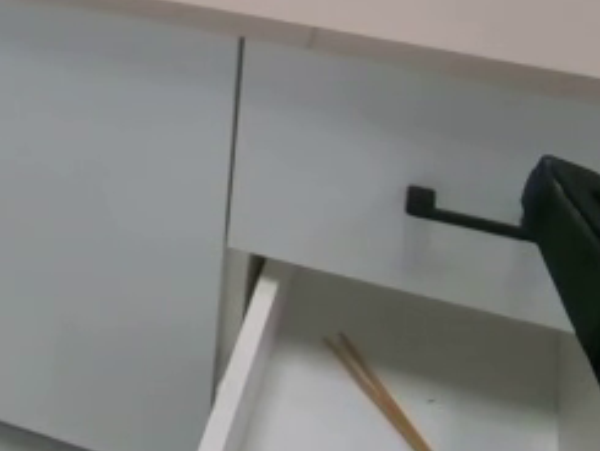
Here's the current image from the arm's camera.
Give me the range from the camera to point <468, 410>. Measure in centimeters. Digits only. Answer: 81.6
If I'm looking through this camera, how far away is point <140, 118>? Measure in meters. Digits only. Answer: 0.614
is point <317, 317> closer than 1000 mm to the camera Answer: yep
